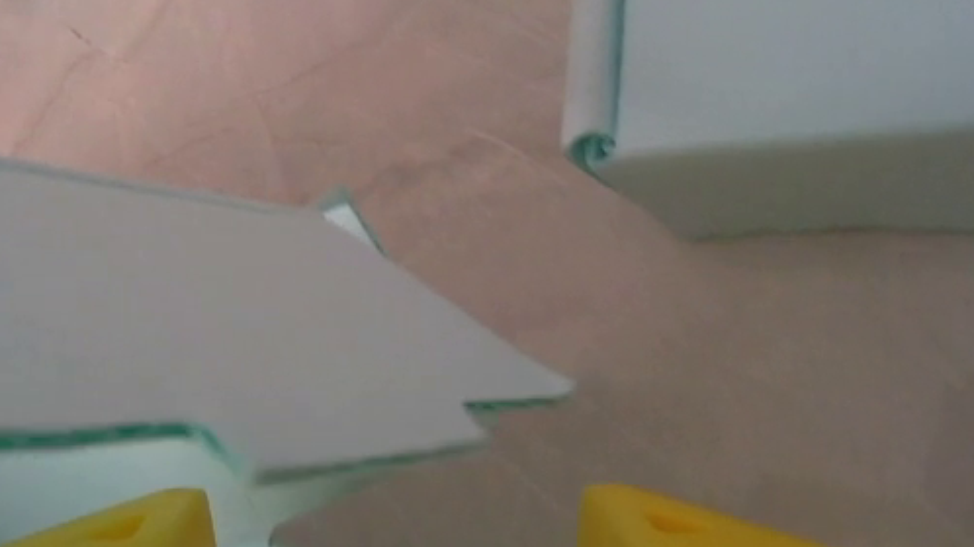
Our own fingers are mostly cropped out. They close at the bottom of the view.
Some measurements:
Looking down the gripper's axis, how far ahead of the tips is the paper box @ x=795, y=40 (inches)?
Around 0.9 inches to go.
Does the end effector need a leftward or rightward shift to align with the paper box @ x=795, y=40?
Right, no doubt.
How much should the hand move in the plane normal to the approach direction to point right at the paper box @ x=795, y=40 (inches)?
Move the gripper 1.8 inches right and 2.1 inches up.
